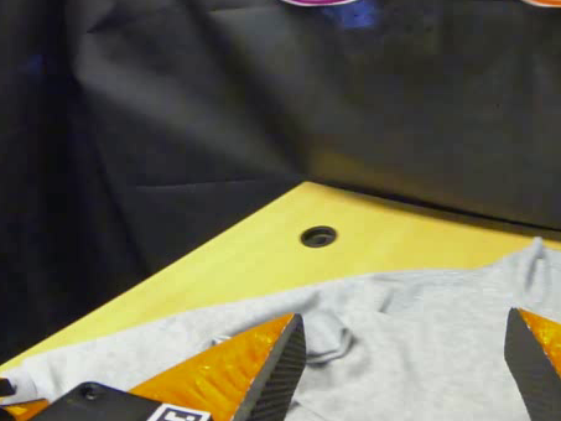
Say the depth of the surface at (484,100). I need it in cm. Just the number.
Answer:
37.5
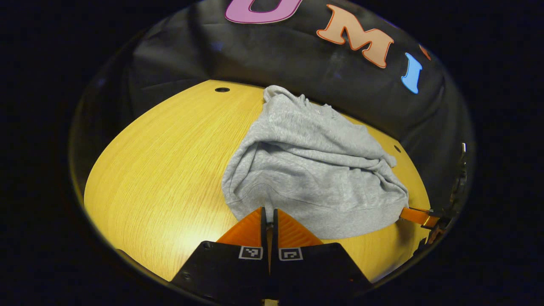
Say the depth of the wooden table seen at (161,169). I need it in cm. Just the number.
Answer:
15.2
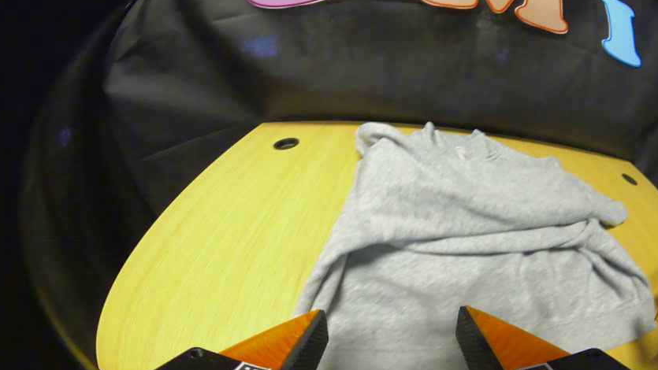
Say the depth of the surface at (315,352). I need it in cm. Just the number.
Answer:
10.6
